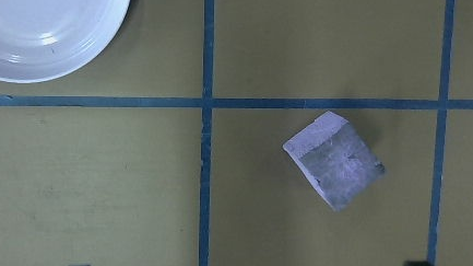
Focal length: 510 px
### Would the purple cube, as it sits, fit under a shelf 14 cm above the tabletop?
Yes.

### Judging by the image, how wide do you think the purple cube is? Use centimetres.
5.9 cm.

